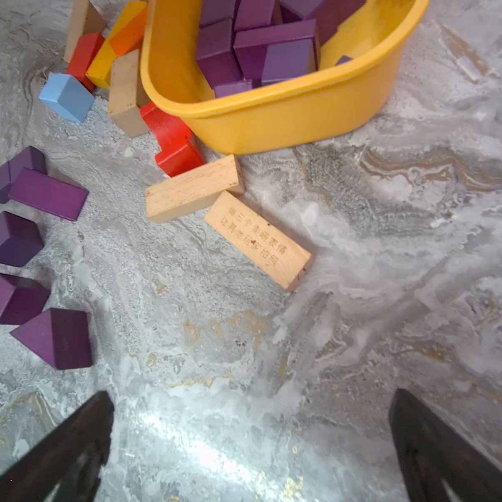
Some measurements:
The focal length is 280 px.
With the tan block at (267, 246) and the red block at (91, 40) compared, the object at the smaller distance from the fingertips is the tan block.
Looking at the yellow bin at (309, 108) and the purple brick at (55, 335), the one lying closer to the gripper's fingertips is the yellow bin.
